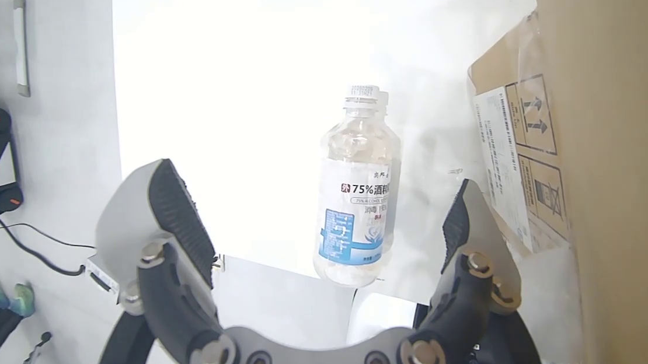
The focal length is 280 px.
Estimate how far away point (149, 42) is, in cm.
33.7
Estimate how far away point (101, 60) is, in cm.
113.9
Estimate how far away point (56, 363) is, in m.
1.675
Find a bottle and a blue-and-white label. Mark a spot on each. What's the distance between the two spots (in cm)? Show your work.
Bottle: pixel (359, 151), depth ≈ 23.0 cm
Blue-and-white label: pixel (354, 194), depth ≈ 23.0 cm
Offset across the image ≈ 3.5 cm
Depth offset = 23.0 - 23.0 = 0.0 cm
Total distance = sqrt(offset across the image^2 + depth offset^2) = sqrt(3.5^2 + 0.0^2) = 3.5 cm
